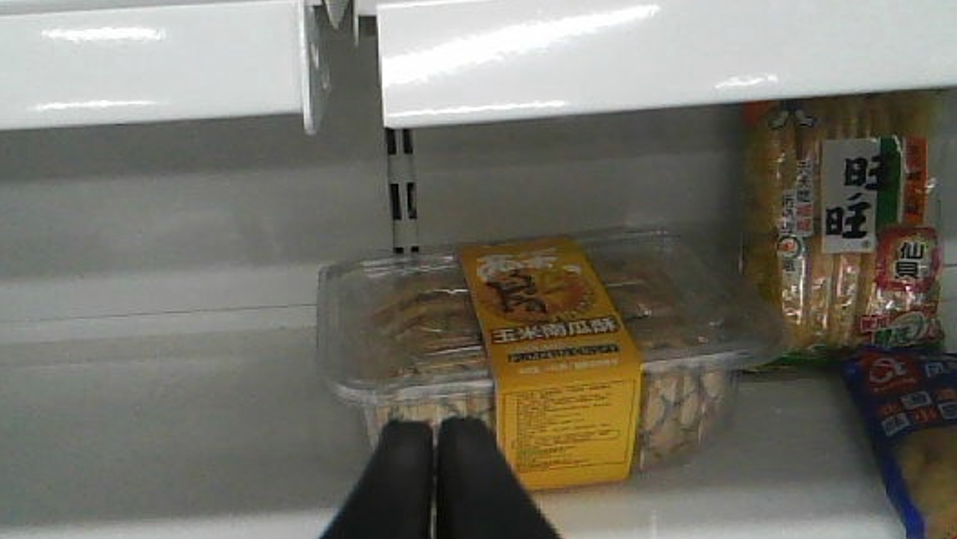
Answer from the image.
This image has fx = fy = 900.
(1) Can you tell me if the yellow label is narrow enough for a gripper that opens to 20cm?
Solution: yes
(2) Keeping the yellow label where it is, which way must the blue snack bag @ [936, 408] be moved to reach it, right or left?
Solution: left
